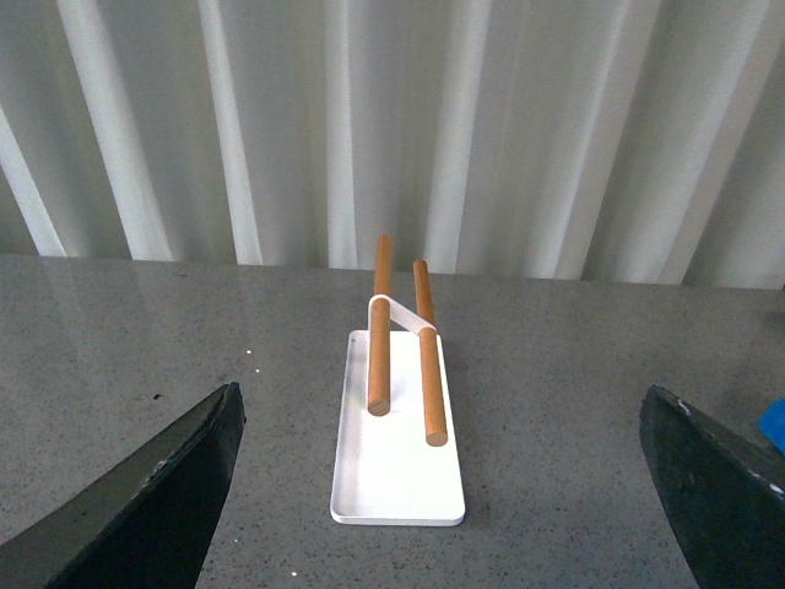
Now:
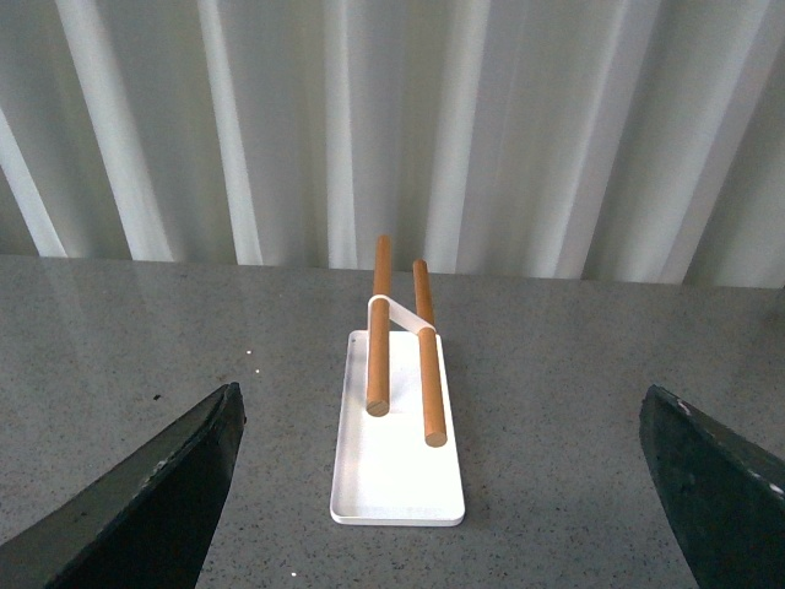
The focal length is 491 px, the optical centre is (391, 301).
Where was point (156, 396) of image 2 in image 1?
[156, 396]
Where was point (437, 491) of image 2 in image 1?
[437, 491]
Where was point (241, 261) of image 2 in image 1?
[240, 261]
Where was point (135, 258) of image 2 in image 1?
[135, 257]
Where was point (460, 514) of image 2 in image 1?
[460, 514]
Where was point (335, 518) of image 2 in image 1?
[335, 517]
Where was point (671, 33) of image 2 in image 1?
[671, 34]
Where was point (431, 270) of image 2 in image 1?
[431, 270]
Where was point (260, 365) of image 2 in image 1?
[260, 364]
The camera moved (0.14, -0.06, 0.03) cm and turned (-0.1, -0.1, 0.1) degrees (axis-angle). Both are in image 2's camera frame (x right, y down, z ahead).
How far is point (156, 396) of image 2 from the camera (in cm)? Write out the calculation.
Same point in image 1: (156, 396)
Lens distortion: small
With the camera's turn undone = (156, 396) rotated by (0.1, 0.1, -0.1) degrees = (157, 395)
Parallax in x = 157 - 156 = 1 px, too small to triangulate
Depth by eye ≈ 48.6 cm
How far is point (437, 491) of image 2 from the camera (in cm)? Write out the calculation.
Same point in image 1: (437, 491)
Lens distortion: small
With the camera's turn undone = (437, 491) rotated by (0.1, 0.1, -0.1) degrees = (438, 490)
Parallax in x = 438 - 437 = 1 px, too small to triangulate
Depth by eye ≈ 39.9 cm
